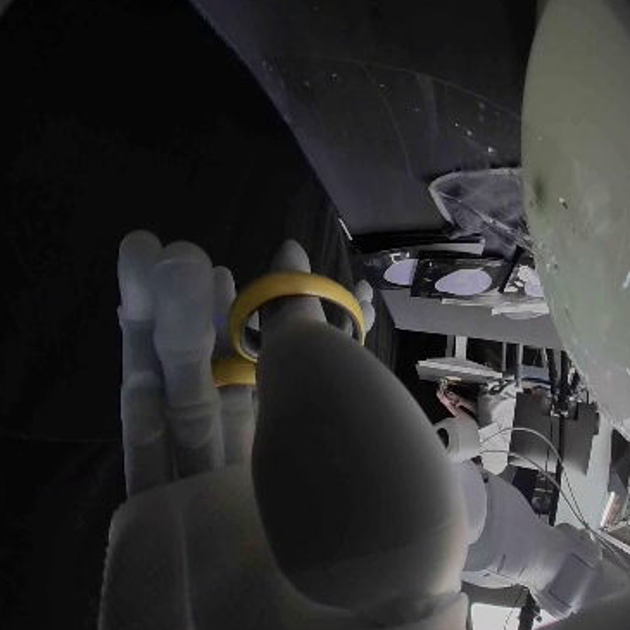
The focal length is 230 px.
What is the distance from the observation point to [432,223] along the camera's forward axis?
0.249 m

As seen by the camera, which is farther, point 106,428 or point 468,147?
point 106,428

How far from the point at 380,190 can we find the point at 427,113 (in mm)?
93

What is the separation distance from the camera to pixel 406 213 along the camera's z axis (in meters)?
0.249

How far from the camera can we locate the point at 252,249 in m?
0.563

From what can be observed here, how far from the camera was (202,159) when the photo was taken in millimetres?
413

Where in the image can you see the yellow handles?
[290,283]

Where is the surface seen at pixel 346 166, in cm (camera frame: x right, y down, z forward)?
(3.1, -11.5, 21.0)

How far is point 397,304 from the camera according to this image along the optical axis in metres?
0.514

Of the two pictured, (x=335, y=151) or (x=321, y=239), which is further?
(x=321, y=239)

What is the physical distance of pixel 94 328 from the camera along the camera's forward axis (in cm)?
26.0

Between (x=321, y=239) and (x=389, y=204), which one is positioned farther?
(x=321, y=239)

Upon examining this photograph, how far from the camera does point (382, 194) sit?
23.2 centimetres

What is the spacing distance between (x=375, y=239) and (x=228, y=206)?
34.7 cm

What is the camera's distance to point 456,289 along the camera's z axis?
1.167ft

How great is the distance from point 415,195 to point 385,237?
3.17 inches

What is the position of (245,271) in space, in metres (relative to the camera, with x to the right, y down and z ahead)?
(-0.165, -0.085, 0.544)

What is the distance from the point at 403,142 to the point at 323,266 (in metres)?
0.745
